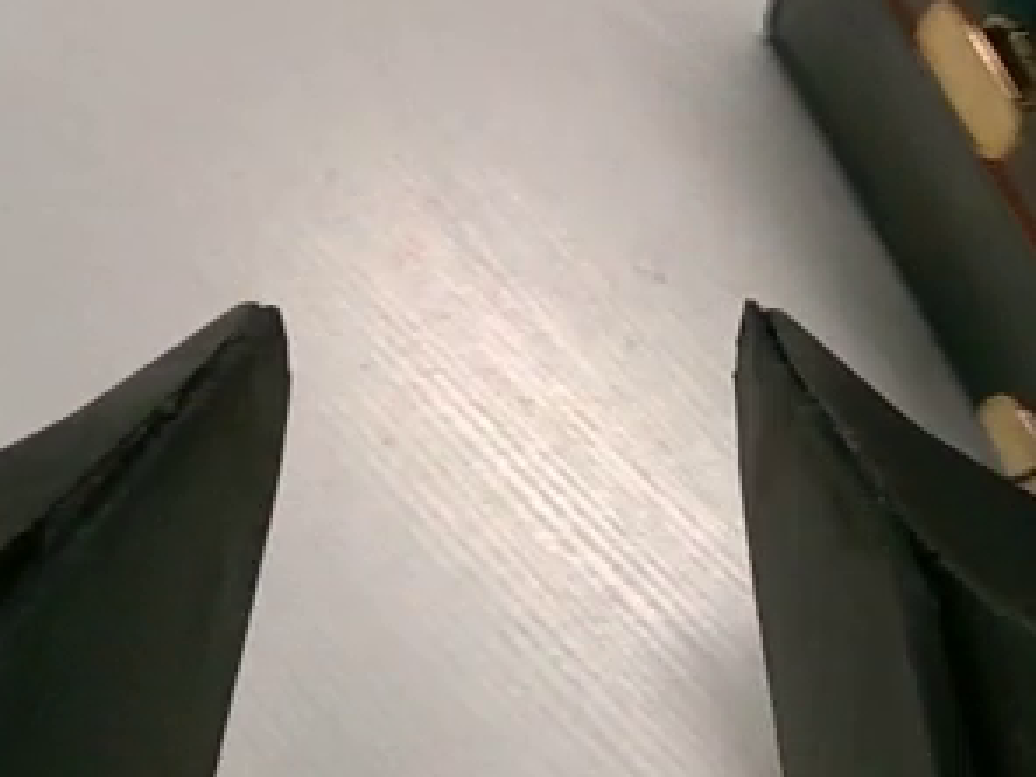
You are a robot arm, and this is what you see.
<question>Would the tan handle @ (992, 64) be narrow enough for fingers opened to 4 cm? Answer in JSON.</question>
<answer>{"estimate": true}</answer>
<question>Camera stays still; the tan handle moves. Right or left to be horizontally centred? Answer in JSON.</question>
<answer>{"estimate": "left"}</answer>
